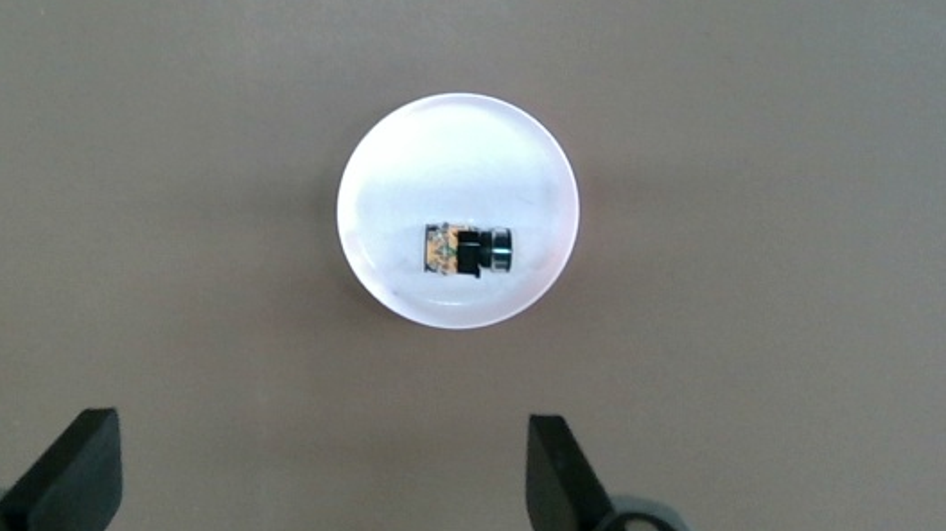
I'd like the distance from the camera to the white plate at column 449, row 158. [centimeters] No need to be exact. -> 54 centimetres
What is the lateral distance, with direction, from the gripper tips to the white plate? [centimeters] No need to be exact. -> 7 centimetres to the right
vertical offset of the white plate from the tool axis in the end effector's frame? [centimeters] No need to be exact. -> 3 centimetres up
